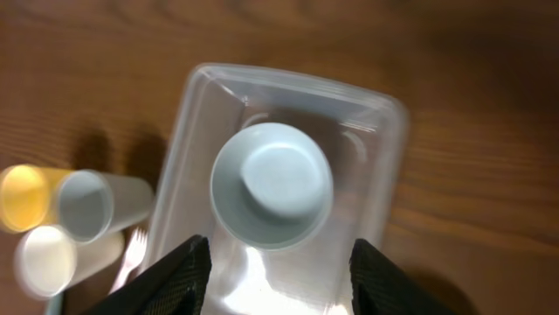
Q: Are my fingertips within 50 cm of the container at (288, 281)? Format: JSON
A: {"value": true}
